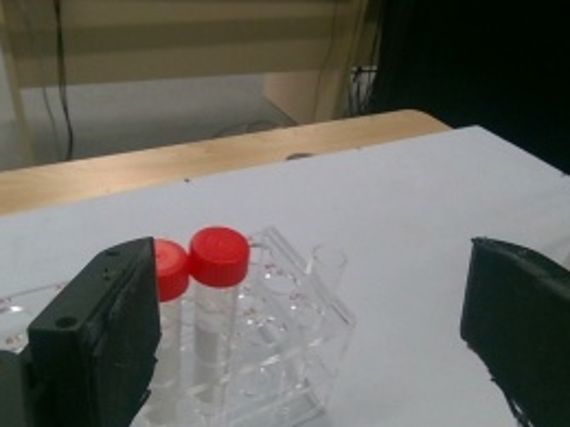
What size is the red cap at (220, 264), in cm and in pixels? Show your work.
Physical size ≈ 2.1 cm
Endpoints: (220, 228), (220, 287)
Size in the image = 287 - 228 = 59 px
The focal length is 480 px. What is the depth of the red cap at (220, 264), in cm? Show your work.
Depth = focal length * physical size / size in the image = 480 * 2.1 / 59 = 17.1 cm
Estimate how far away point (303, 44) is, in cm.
165.8
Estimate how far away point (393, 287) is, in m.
0.350
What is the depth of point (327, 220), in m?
0.406
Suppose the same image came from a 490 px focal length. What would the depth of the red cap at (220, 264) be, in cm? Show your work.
Depth = focal length * physical size / size in the image = 490 * 2.1 / 59 = 17.4 cm
